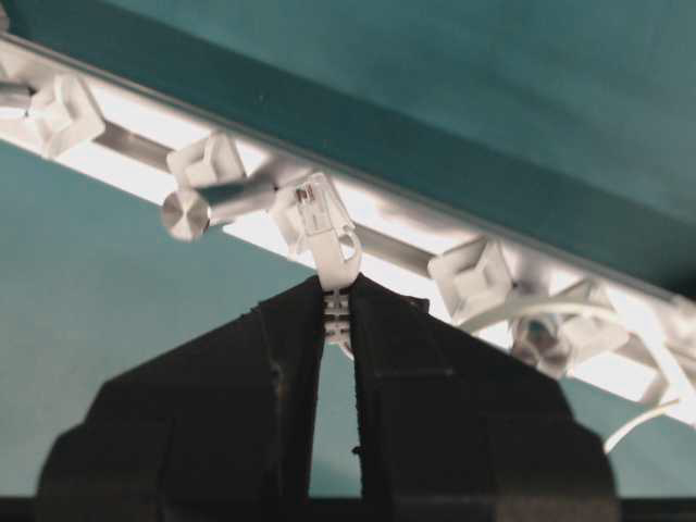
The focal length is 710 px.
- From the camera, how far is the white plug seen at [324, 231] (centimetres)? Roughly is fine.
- 15 centimetres
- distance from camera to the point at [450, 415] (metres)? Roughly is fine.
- 0.08 metres
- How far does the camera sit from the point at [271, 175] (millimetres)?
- 207 millimetres
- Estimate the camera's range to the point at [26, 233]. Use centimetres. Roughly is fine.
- 26 centimetres
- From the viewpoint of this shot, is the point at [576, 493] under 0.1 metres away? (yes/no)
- yes
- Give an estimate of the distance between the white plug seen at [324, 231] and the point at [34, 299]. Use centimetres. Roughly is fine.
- 16 centimetres
